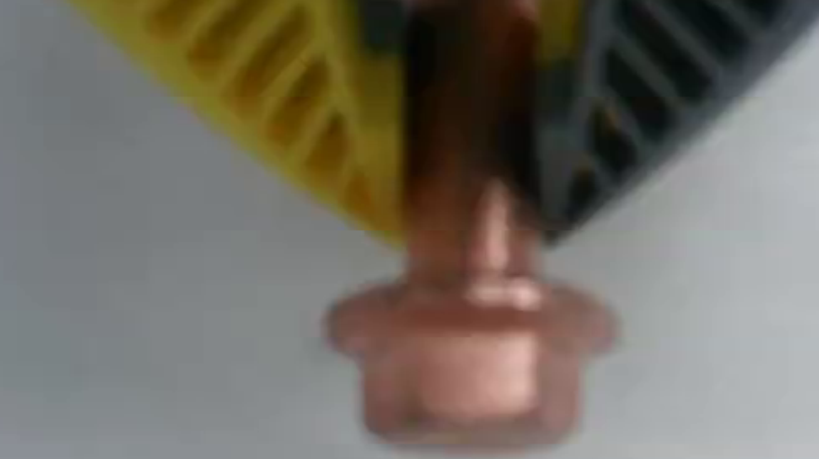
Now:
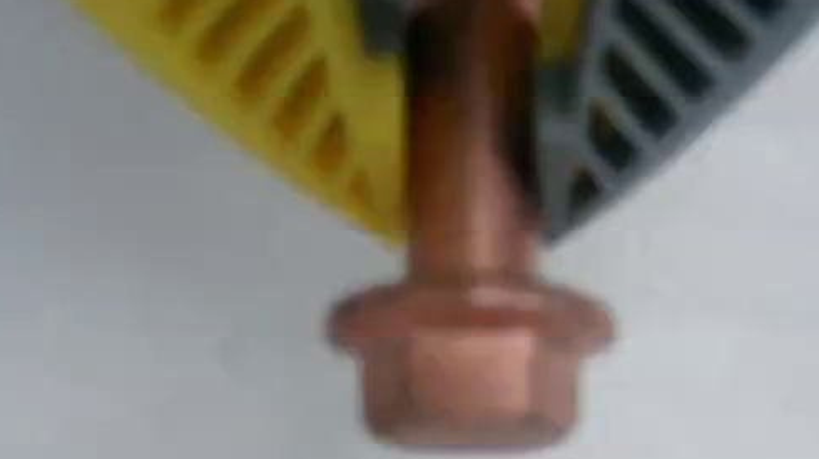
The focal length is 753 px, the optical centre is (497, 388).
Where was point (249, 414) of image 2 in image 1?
out of view
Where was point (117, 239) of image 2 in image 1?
out of view
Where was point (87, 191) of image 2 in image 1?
out of view
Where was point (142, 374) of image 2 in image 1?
out of view
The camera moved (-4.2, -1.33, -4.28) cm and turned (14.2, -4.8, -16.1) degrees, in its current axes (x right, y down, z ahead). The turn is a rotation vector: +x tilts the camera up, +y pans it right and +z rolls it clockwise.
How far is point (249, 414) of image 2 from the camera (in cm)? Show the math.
Match in image 1: out of view, so can't triangulate
Depth by eye ≈ 22.3 cm
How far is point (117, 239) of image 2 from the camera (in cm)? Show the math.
Match in image 1: out of view, so can't triangulate
Depth by eye ≈ 21.4 cm
